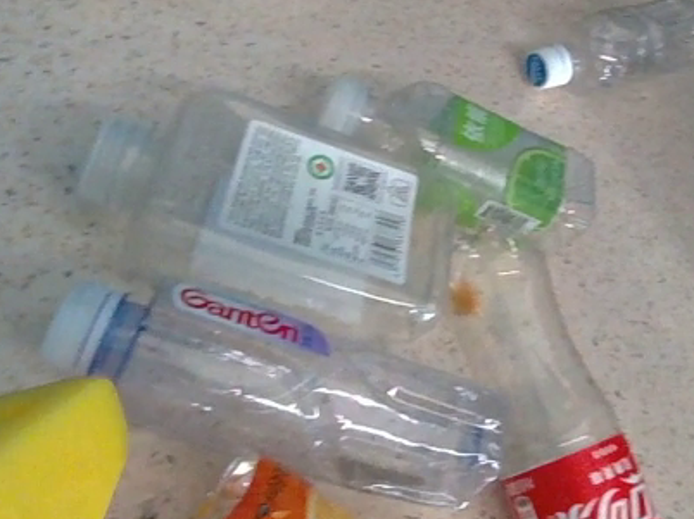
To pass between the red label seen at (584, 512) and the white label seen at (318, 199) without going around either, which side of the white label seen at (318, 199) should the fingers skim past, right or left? right
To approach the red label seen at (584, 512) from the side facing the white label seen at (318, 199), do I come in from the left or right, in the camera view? left
